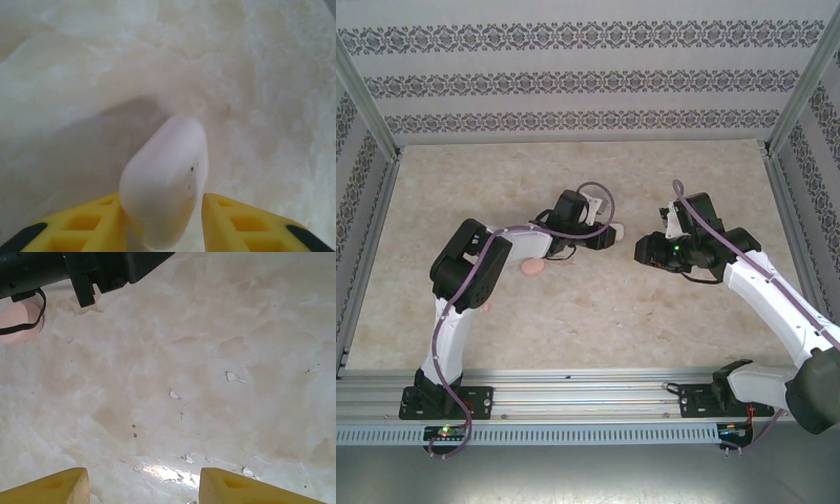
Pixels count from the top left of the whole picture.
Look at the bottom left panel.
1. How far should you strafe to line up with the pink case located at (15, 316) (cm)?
Close to 13.4 cm to the left.
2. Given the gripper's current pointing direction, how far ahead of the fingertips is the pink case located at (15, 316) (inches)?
Approx. 10.0 in.
